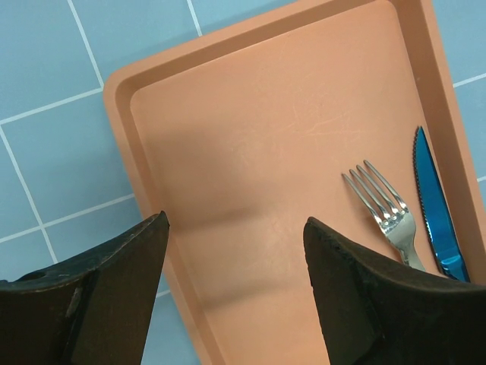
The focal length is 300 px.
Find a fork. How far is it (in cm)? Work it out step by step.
Location: (397, 226)
Edge pixels: (379, 225), (406, 206)
Apparent size = √((406 − 379)² + (225 − 206)²) = 33 px
True size ≈ 2.6 cm
Distance from the camera = focal length × true size ÷ apparent size = 300 × 2.6 ÷ 33 = 23.6 cm
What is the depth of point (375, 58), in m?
0.230
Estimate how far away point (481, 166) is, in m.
0.246
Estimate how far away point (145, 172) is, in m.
0.216
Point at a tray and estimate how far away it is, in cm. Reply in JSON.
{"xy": [240, 125], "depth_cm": 23.0}
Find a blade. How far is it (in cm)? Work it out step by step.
Location: (443, 239)
Edge pixels: (422, 210), (446, 203)
Apparent size = √((446 − 422)² + (210 − 203)²) = 25 px
True size ≈ 1.9 cm
Distance from the camera = focal length × true size ÷ apparent size = 300 × 1.9 ÷ 25 = 22.8 cm
